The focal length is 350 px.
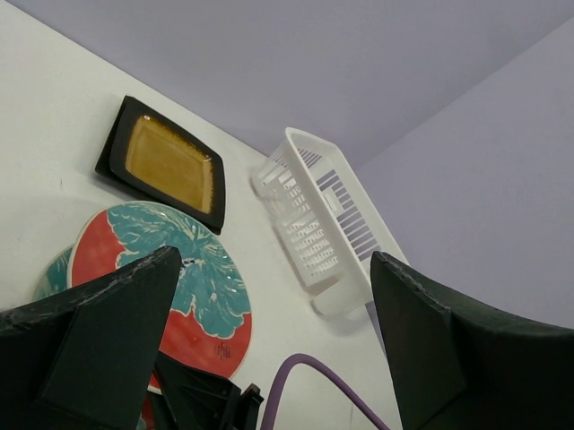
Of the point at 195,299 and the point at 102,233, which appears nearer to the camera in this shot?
the point at 102,233

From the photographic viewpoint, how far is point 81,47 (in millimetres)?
593

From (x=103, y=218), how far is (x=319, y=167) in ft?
2.296

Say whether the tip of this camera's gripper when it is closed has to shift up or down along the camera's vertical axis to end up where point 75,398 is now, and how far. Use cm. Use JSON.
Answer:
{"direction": "down", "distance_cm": 2.3}

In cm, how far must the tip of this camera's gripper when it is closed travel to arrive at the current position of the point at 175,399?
20.2

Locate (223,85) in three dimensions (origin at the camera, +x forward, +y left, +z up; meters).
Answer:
(0.738, 0.133, 0.279)

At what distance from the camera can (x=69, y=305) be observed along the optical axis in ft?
0.272

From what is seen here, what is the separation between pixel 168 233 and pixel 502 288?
2.342 ft

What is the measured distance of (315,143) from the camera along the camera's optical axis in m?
0.859

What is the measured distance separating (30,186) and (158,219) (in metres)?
0.147

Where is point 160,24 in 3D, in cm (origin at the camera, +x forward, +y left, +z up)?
(60.7, 22.1, 33.7)

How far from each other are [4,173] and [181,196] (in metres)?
0.224

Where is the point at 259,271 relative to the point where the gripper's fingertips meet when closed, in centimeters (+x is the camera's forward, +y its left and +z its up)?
(48.7, 4.3, -8.0)

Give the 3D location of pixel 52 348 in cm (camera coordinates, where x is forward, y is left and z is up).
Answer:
(6.9, 4.7, -2.6)

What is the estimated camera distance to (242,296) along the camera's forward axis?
0.436 metres

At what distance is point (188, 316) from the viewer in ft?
1.232

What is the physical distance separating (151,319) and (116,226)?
26.2 cm

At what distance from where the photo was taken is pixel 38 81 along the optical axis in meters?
0.483

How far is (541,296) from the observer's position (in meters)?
0.712

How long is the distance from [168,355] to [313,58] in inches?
25.47

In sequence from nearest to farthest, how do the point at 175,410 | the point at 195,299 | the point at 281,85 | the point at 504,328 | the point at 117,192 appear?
the point at 504,328, the point at 175,410, the point at 195,299, the point at 117,192, the point at 281,85

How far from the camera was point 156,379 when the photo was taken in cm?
29.6

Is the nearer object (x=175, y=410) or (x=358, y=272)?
(x=175, y=410)

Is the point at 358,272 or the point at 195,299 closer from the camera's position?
the point at 195,299

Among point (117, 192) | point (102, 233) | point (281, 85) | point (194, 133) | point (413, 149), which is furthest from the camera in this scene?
point (413, 149)

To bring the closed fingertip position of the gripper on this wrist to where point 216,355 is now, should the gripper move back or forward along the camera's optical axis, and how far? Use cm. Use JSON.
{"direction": "forward", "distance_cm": 22.1}

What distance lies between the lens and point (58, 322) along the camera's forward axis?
0.071 m
